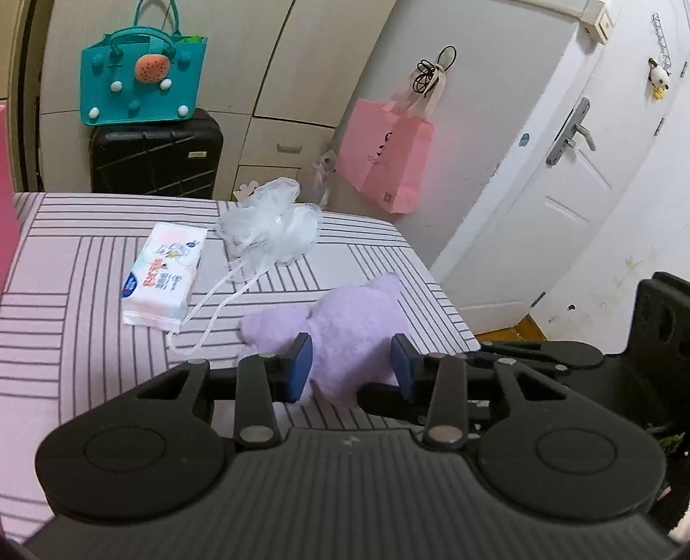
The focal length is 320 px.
### The point at (205,178) or the point at (369,418): which one is farther away from the camera?
Comparing how far the point at (205,178) and the point at (369,418) are from the camera, the farther is the point at (205,178).

### Along the optical axis, what's the offset from the point at (330,371) to the point at (314,116)?
The range offset of the point at (314,116) beyond the point at (330,371) is 89.4 centimetres.

### Who's farther from the camera here, the point at (220,359) or the point at (548,239)?
Of the point at (220,359) and the point at (548,239), the one farther from the camera is the point at (548,239).

### The point at (514,35) — depth?
From the viewpoint of this photo, the point at (514,35) is 55.6 centimetres away.

### how far is it the point at (548,239) to the point at (514,35)
The Euclidean distance from the point at (548,239) to the point at (514,35) measures 71.9 centimetres.

